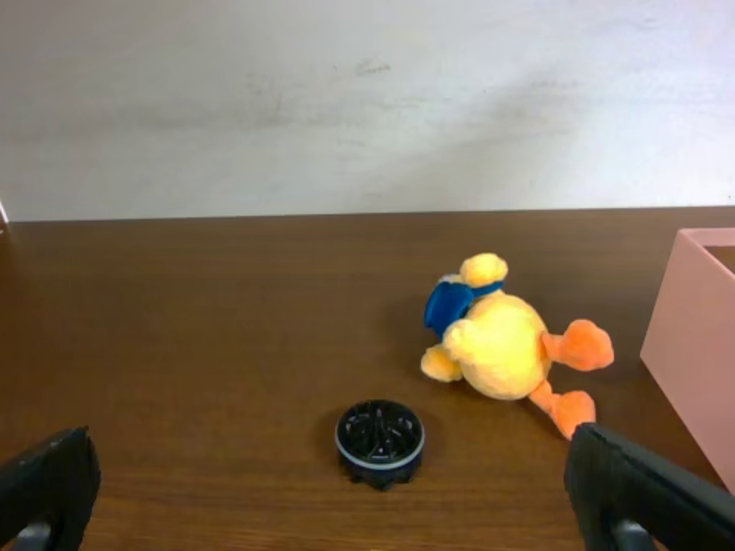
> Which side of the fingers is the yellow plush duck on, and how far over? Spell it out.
Right: one hundred millimetres
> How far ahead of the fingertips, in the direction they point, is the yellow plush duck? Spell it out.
One hundred eighty-three millimetres
